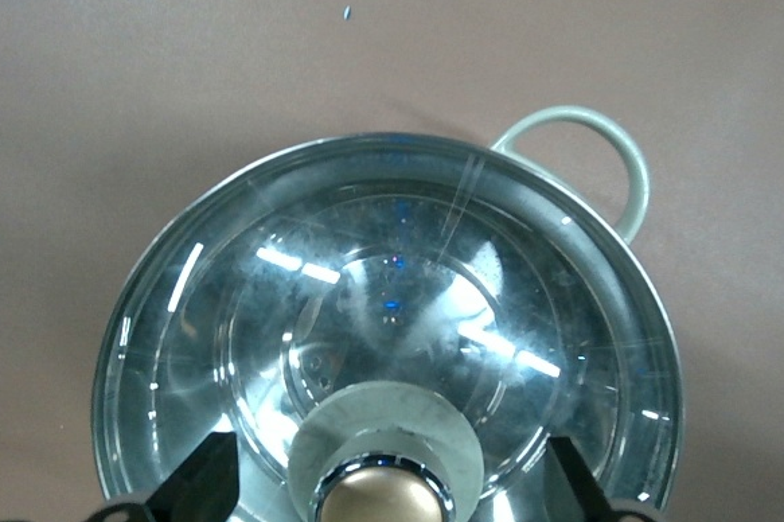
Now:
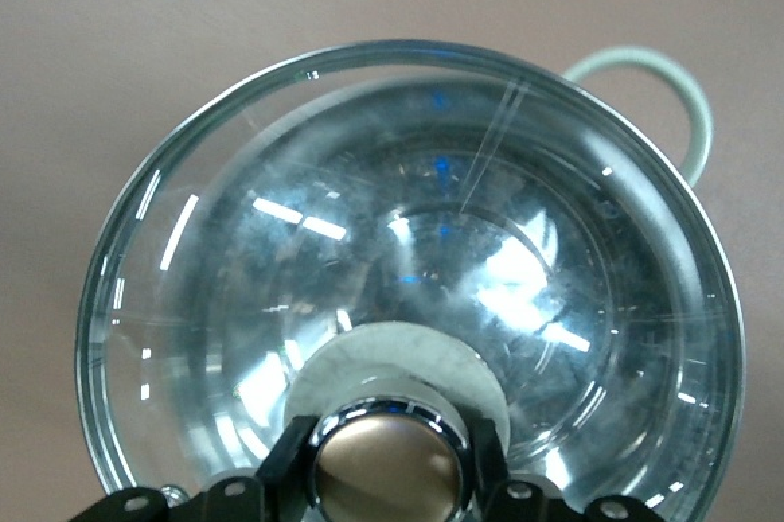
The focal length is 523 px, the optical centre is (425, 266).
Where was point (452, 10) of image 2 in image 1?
[397, 50]
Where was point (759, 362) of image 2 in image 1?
[702, 389]
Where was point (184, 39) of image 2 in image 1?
[121, 77]
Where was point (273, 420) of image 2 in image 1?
hidden
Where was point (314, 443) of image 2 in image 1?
moved
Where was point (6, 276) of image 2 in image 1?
out of view
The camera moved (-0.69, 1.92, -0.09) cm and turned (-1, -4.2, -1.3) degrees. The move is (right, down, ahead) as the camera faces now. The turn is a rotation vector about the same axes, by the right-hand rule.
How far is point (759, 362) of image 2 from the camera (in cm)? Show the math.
Same point in image 1: (702, 389)
Lens distortion: small
Without the rotation = (702, 389) rotated by (1, 4.2, 1.3) degrees = (749, 391)
Parallax in y = 391 - 362 = 29 px
Pixels from centre = 391 - 266 = 125 px
Depth = (focal length · move down - pixels from centre · move ahead) / parallax = (523 · 1.92 - 125 · (-0.09)) / 29 = (1004.16 - (-11.25)) / 29 = 1015.41 / 29 = 35.0 cm
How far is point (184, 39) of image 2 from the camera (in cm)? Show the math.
Same point in image 1: (121, 77)
Lens distortion: small
Without the rotation = (121, 77) rotated by (1, 4.2, 1.3) degrees = (173, 68)
Parallax in y = 68 - 39 = 29 px
Pixels from centre = 68 - 266 = -198 px
Depth = (focal length · move down - pixels from centre · move ahead) / parallax = (523 · 1.92 - (-198) · (-0.09)) / 29 = (1004.16 - 17.82) / 29 = 986.34 / 29 = 34.0 cm
